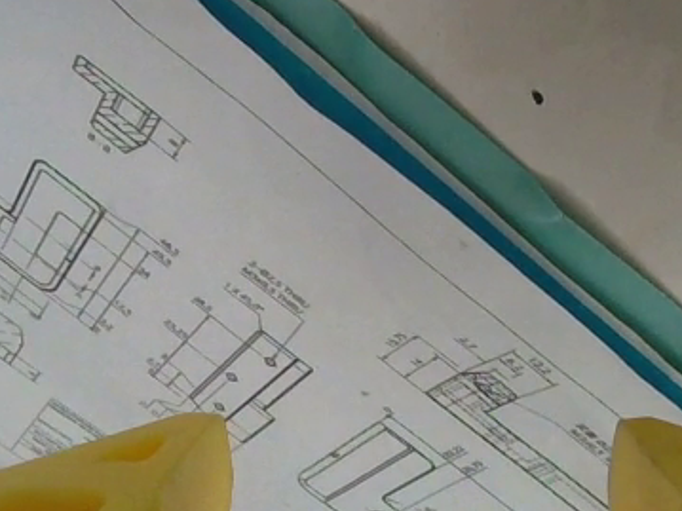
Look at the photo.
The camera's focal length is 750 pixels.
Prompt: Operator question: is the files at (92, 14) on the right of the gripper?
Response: No.

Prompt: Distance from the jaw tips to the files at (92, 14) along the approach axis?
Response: Around 6.3 centimeters.

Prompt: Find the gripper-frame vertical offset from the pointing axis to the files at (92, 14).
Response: Up 4.0 centimeters.

